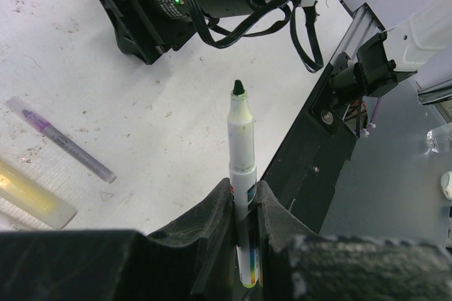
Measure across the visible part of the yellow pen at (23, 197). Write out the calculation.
True size ≈ 2.5 cm
Endpoints: (18, 206), (34, 182)
Size in the image = √((34 - 18)² + (206 - 182)²) = 29 px
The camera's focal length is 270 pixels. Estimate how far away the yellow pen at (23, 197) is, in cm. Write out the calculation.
Depth = focal length × true size / size in the image = 270 × 2.5 / 29 = 23.3 cm
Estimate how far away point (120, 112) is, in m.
0.317
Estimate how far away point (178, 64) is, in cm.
37.1
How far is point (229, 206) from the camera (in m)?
0.106
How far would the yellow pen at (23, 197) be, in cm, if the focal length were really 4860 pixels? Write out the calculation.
Depth = focal length × true size / size in the image = 4860 × 2.5 / 29 = 419.0 cm
